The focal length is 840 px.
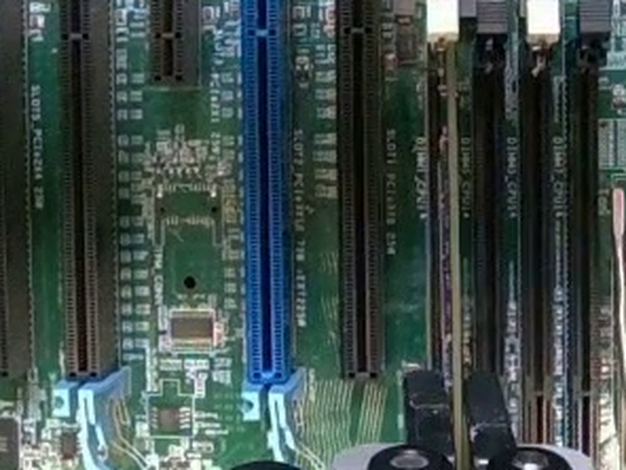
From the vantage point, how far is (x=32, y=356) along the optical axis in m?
0.200

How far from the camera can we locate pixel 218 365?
195 mm

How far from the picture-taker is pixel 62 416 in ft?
0.660

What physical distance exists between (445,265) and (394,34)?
5.2 cm

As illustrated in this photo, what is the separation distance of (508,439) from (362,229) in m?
0.064

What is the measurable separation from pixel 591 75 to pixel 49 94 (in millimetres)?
121

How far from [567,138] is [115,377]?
113 mm

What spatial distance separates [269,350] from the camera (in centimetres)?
18.5

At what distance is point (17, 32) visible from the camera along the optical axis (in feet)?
0.623

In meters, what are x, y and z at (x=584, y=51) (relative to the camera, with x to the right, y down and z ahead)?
(0.055, -0.037, 0.163)

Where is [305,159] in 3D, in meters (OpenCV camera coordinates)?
(-0.001, -0.017, 0.187)

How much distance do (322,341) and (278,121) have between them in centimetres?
5.1

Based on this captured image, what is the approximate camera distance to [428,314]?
18.6cm

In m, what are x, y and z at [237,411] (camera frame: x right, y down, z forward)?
(-0.017, 0.040, 0.196)

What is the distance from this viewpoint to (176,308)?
195mm

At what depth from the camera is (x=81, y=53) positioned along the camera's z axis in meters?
0.182

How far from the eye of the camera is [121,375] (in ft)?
0.637

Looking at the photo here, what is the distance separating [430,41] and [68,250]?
9.1cm
